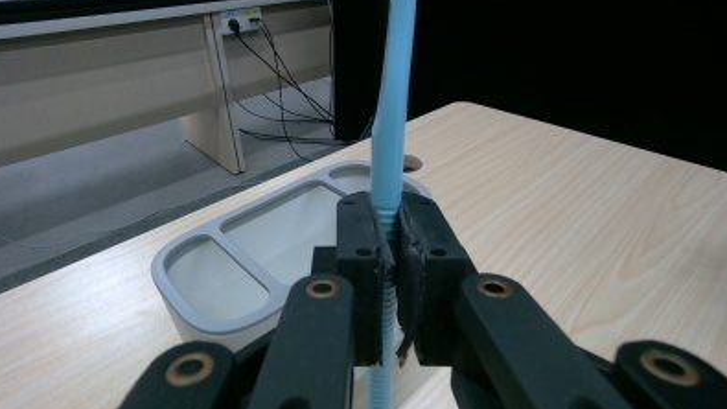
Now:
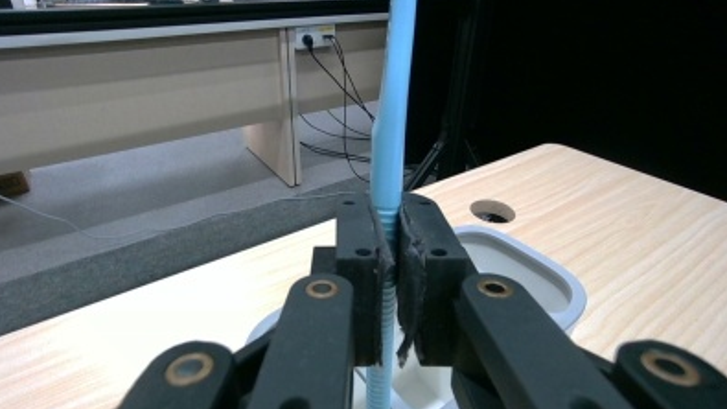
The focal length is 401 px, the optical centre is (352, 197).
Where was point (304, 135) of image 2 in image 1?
[243, 122]
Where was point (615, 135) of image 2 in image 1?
[527, 93]
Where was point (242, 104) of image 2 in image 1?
[173, 94]
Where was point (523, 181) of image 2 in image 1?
[432, 136]
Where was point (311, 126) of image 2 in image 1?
[249, 111]
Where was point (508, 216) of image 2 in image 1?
[417, 166]
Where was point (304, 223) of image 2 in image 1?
[252, 209]
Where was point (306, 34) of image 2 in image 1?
[231, 18]
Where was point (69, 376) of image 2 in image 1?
[12, 341]
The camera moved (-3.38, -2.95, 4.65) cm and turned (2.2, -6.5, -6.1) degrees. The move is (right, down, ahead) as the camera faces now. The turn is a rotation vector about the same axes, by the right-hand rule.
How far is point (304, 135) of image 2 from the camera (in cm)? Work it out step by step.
Same point in image 1: (243, 122)
Lens distortion: small
Corrected for the turn = (243, 122) rotated by (-2.2, 6.5, 6.1) degrees = (299, 131)
Shift in x = 299 - 304 = -5 px, too small to triangulate
Depth ≈ 210.2 cm
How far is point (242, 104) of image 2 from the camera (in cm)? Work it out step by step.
Same point in image 1: (173, 94)
Lens distortion: small
Corrected for the turn = (173, 94) rotated by (-2.2, 6.5, 6.1) degrees = (237, 99)
Shift in x = 237 - 242 = -5 px, too small to triangulate
Depth ≈ 154.3 cm
